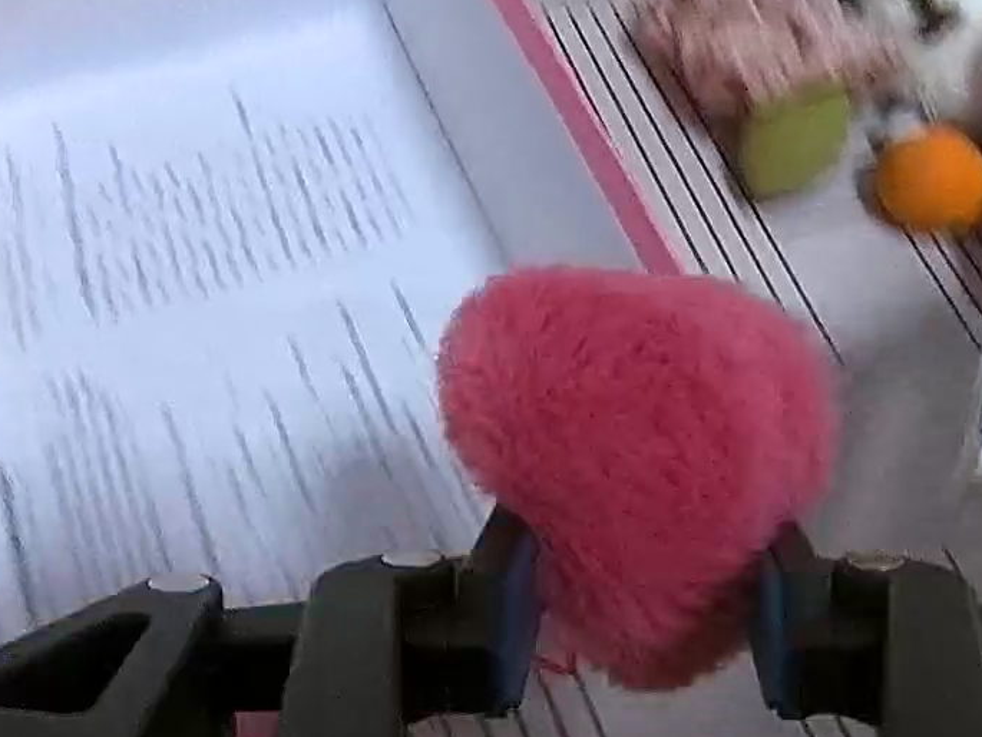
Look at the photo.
To set a cup down as far from the white plush at (939,10) as possible, which side of the image should it go on, right or left? -> left
Which side of the floral pouch at (736,42) would I tap, right or left as seen in the image, to move it farther from the white plush at (939,10)? -> right
To spot the floral pouch at (736,42) near the beginning of an edge-to-edge sweep of the photo, should the sweep begin at the right or left edge? -> right
Looking from the camera, should the label 'the orange ball at (939,185) is on the left of the fluffy pink heart plush at (637,450)' be rejected? -> yes
Which is nearer the right edge of the frame, the orange ball at (939,185) or the fluffy pink heart plush at (637,450)? -> the orange ball
By the rule that equal-sized things look smaller with distance, which of two equal-sized objects at these positions would seem largest, the fluffy pink heart plush at (637,450) or the orange ball at (939,185)? -> the fluffy pink heart plush
